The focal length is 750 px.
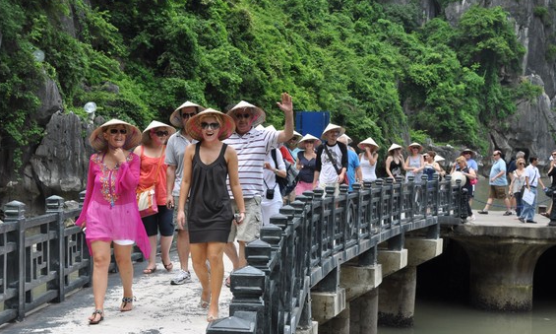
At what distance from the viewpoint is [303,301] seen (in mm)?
7972

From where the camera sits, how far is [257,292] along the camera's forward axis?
148 inches

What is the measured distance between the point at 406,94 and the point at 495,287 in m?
39.3

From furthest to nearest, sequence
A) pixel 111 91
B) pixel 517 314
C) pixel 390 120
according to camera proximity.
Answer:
pixel 390 120, pixel 111 91, pixel 517 314

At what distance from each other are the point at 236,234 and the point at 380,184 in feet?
23.1

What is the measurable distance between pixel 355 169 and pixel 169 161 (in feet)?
17.7

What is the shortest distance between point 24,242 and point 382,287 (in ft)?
38.3

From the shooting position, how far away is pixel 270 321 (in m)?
4.49

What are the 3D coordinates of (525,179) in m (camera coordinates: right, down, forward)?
(5.75, 0.30, 17.49)

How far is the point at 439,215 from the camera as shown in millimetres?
17080

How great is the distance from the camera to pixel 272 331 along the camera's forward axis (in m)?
4.85

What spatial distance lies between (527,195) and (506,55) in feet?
155

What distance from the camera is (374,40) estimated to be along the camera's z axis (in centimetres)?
5374

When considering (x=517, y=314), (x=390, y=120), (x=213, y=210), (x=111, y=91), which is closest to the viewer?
(x=213, y=210)

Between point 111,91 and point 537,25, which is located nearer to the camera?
point 111,91

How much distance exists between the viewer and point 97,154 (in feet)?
20.9

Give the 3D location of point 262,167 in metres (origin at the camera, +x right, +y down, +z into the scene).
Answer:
(-0.15, 0.00, 7.03)

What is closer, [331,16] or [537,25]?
[331,16]

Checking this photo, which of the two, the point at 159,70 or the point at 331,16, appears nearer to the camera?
the point at 159,70

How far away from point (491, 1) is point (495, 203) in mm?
48148

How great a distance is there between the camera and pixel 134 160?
6.40 metres

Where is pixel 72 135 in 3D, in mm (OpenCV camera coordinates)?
(-5717, -875, 20944)

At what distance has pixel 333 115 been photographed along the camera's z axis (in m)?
37.3
